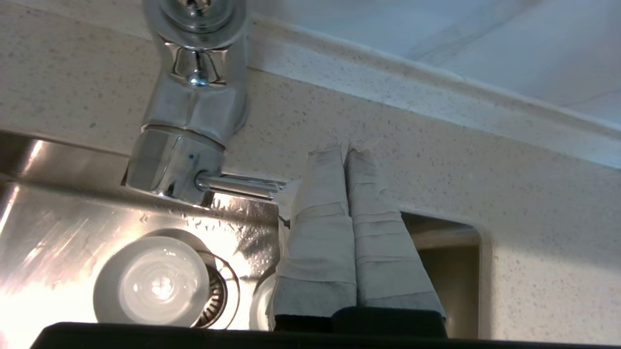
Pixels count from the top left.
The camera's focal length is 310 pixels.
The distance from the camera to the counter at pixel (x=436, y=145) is 27.7 centimetres.
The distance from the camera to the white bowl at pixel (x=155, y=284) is 38.3 centimetres.
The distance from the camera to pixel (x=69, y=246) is 37.6 centimetres.
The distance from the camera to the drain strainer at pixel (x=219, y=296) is 40.1 centimetres.
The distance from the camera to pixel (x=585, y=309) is 27.8 centimetres.
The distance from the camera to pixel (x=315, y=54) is 22.6 centimetres.
